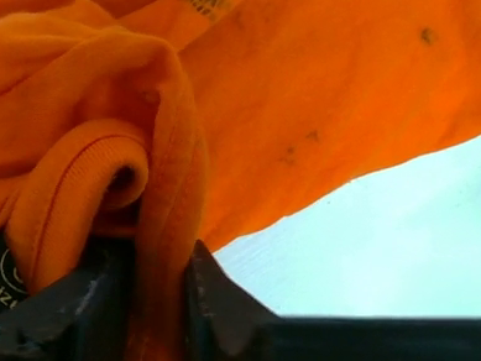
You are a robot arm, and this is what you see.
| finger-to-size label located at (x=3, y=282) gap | 4.7 cm |
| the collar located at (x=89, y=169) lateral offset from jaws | 1.3 cm left |
